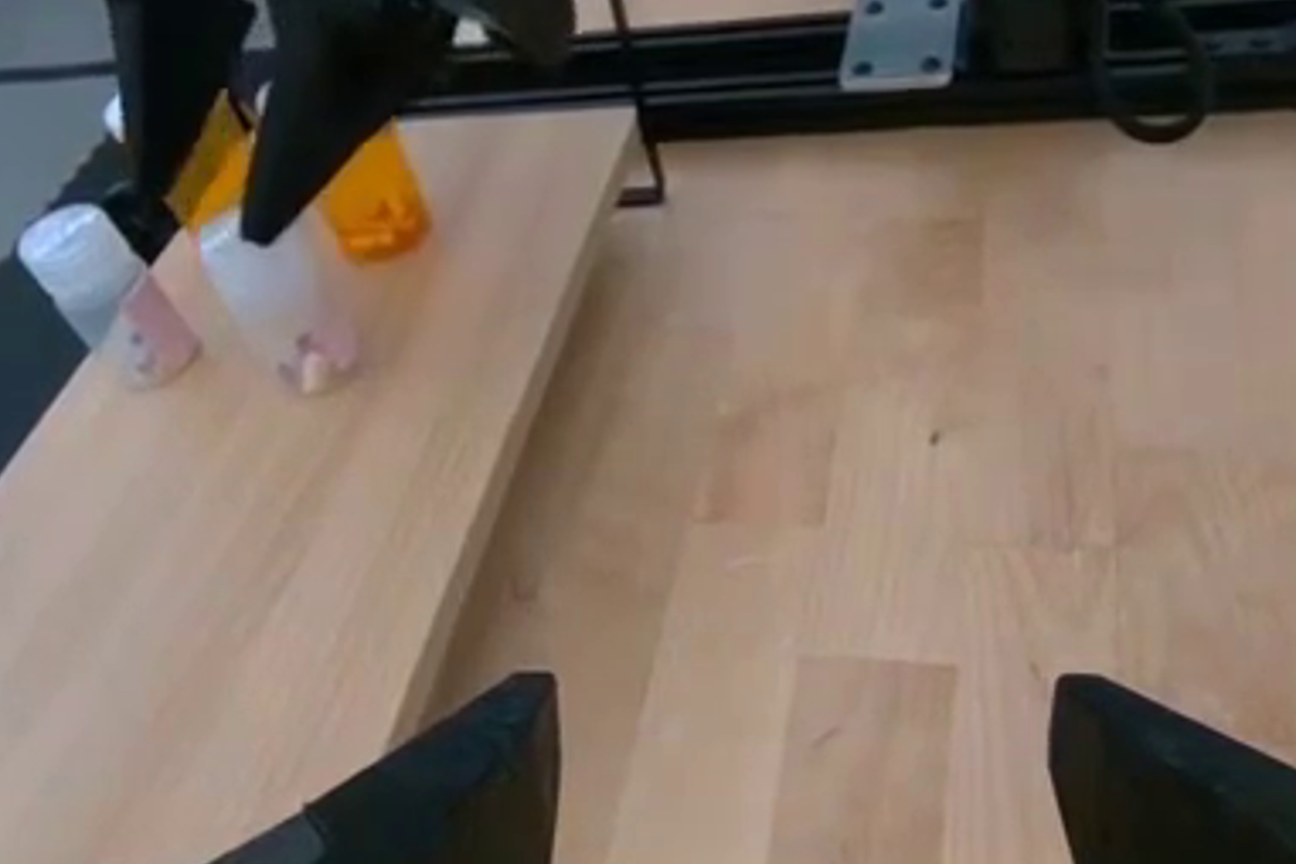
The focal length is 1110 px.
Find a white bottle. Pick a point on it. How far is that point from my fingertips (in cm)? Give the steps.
Where the fingertips would meet: at (802, 743), depth: about 11.0 cm
White bottle: at (83, 263), depth: about 37.4 cm
Ahead = object depth - fingertip depth = 37.4 - 11.0 = 26.4 cm
Right of the fingertips: about -22.1 cm
Down from the fingertips: about -11.7 cm
Straight-line distance = sqrt(ahead^2 + right^2 + down^2) = sqrt(26.4^2 + (-22.1)^2 + (-11.7)^2) = 36.4 cm
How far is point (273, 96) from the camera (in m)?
0.301
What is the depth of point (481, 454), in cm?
35.9
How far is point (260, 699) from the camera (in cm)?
31.5
